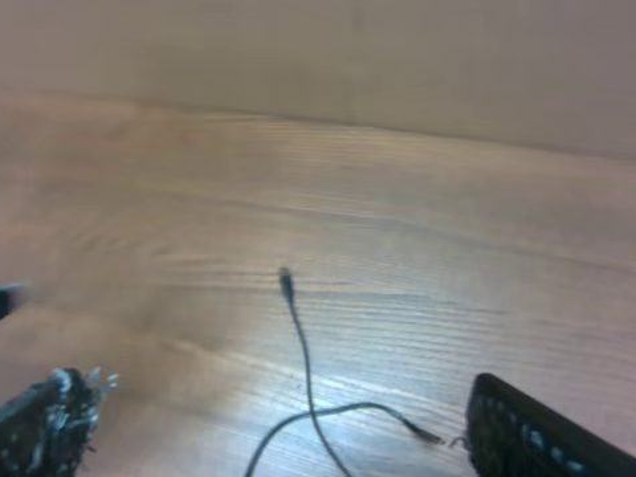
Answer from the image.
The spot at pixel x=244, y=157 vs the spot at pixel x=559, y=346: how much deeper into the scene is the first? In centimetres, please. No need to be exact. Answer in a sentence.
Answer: The camera's distance to the spot at pixel x=244, y=157 is greater than its distance to the spot at pixel x=559, y=346 by 14 cm.
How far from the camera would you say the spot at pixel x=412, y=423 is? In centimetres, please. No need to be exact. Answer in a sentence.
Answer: Relative to the camera, the spot at pixel x=412, y=423 sits at a depth of 49 cm.
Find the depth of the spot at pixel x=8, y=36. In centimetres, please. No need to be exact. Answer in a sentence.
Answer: The camera sees the spot at pixel x=8, y=36 at a depth of 64 cm.
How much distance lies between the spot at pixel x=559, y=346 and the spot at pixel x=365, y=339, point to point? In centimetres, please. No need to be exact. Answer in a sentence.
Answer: Taking depth into account, the spot at pixel x=559, y=346 and the spot at pixel x=365, y=339 are 23 cm apart.
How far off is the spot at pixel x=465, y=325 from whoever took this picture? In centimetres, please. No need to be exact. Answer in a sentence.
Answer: Measured from the camera, the spot at pixel x=465, y=325 is 54 cm away.
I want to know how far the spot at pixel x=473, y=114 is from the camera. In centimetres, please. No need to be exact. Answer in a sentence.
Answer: The camera depth at the spot at pixel x=473, y=114 is 62 cm.
